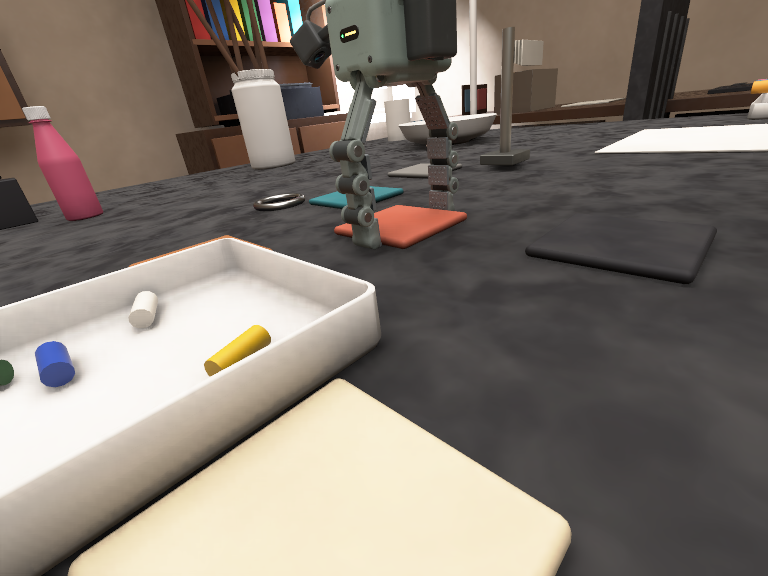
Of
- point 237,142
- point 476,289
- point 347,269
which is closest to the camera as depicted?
point 476,289

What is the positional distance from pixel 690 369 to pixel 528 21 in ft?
11.948

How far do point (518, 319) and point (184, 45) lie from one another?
2.585 metres

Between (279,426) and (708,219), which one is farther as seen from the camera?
(708,219)

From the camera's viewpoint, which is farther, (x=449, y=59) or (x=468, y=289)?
(x=449, y=59)

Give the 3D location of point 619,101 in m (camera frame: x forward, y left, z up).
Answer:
(2.062, -1.334, 1.056)

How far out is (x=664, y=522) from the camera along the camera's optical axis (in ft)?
0.295

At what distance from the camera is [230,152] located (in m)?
2.099

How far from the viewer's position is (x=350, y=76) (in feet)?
0.852

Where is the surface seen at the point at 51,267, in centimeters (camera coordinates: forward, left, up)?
(35.2, 32.2, 2.0)

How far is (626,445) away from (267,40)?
2.889m

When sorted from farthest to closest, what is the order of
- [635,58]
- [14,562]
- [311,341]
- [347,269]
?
[635,58] → [347,269] → [311,341] → [14,562]

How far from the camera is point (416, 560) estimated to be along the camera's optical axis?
3.21 inches

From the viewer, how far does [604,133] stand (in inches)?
31.89

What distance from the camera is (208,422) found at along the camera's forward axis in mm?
116

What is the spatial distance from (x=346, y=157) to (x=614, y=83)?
10.732 ft

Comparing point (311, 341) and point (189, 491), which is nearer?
point (189, 491)

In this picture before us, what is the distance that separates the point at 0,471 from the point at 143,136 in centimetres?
288.5

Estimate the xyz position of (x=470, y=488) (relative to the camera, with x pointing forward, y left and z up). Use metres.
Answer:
(0.095, -0.023, -0.052)

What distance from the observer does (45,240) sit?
465mm

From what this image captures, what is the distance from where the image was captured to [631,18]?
2468mm

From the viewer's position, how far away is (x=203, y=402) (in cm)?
11.3

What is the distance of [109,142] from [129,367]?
279.8 centimetres
